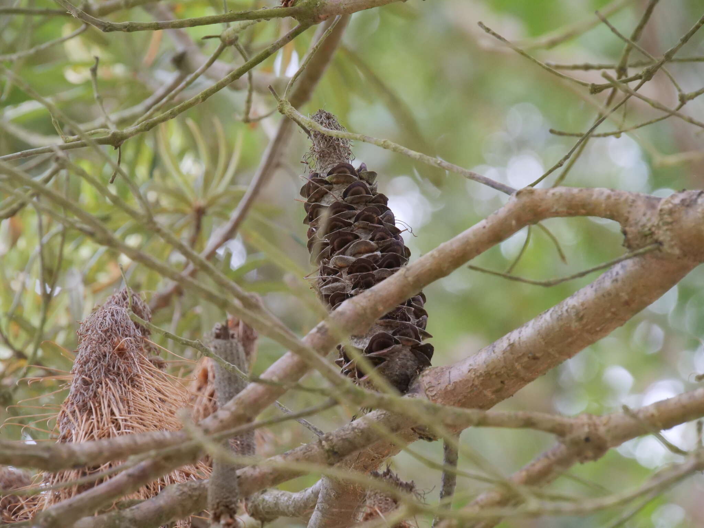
Q: How much does the banksia seed cone at (360, 257) measure along its longest side?
1. 10.4 cm
2. 16.0 cm
A: 2. 16.0 cm
Q: how long is the thing, the thin twig at (572, 276)
1. 4.7 cm
2. 2.6 cm
3. 1.4 cm
4. 8.6 cm
A: 4. 8.6 cm
Q: For a 10 cm opening, is the banksia seed cone at (360, 257) narrow enough?
1. No
2. Yes
A: 2. Yes
Q: Kindly provide the distance between the banksia seed cone at (360, 257) and the thin twig at (572, 276).
1. 13.2 cm
2. 6.5 cm
A: 1. 13.2 cm
